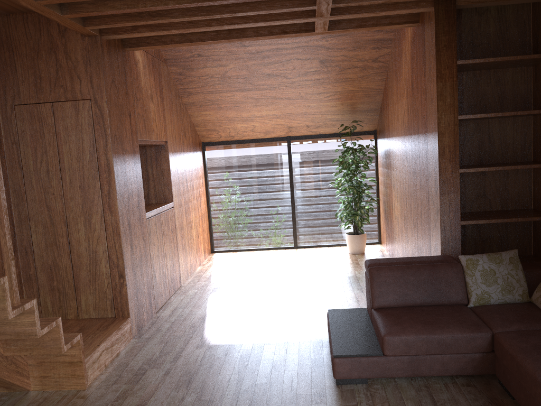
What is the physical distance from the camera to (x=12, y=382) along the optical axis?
2750 mm

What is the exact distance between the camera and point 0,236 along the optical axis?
229cm

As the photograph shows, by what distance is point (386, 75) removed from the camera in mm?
5268

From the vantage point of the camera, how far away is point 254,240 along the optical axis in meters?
6.60

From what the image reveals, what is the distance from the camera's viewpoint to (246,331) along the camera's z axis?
3650 millimetres

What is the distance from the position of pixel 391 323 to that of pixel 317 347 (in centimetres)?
68

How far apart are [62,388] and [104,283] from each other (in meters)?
0.89

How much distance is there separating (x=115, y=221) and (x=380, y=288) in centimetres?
201

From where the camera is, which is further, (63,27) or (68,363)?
(63,27)

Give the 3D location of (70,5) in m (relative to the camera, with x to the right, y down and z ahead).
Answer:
(-1.27, -1.23, 2.87)

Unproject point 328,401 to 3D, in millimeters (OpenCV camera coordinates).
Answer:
(278, 1074, 2572)

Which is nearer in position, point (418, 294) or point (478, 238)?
point (418, 294)

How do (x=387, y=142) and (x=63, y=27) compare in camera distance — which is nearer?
(x=63, y=27)

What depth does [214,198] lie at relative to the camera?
6.56 meters

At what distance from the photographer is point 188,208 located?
5.54 meters

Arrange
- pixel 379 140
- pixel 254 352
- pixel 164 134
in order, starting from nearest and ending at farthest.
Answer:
pixel 254 352, pixel 164 134, pixel 379 140

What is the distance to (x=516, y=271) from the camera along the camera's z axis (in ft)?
9.97

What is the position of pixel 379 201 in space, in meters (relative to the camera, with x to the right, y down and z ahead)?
(1.38, -0.05, 6.39)

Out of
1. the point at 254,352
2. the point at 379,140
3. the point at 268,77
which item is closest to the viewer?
the point at 254,352

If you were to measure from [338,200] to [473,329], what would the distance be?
3.49m

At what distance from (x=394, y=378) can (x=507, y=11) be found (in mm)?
2851

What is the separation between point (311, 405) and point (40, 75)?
295cm

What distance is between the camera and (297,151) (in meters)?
6.41
